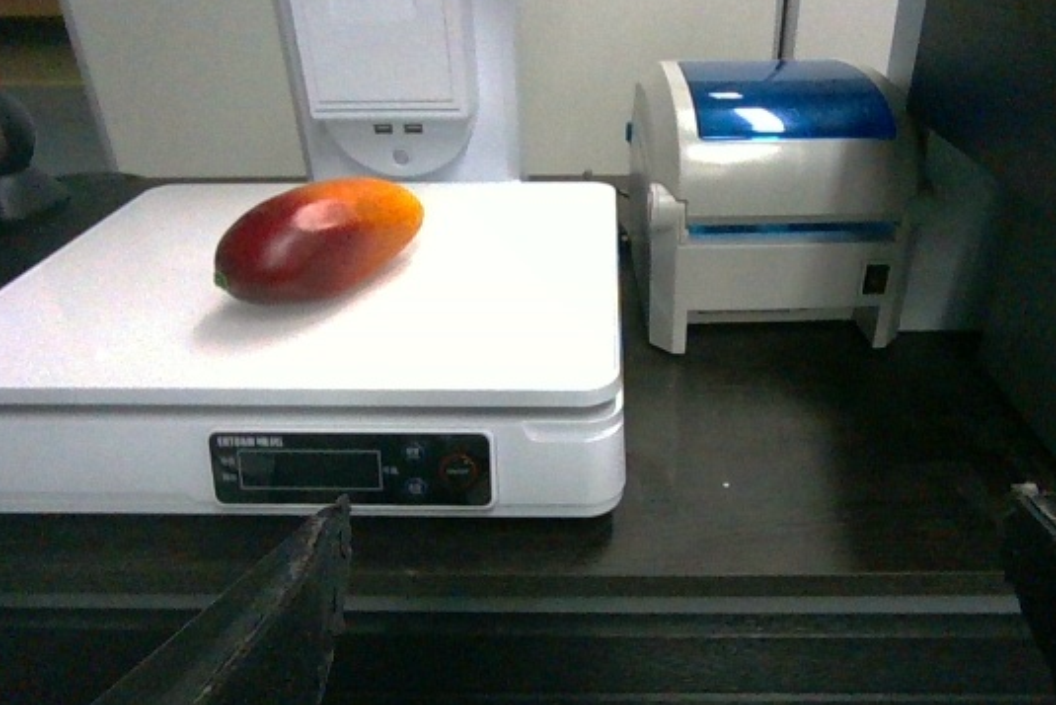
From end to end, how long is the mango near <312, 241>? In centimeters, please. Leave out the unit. 10.8
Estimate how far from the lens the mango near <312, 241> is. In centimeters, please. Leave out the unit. 40.1
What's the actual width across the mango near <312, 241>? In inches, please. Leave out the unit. 2.4
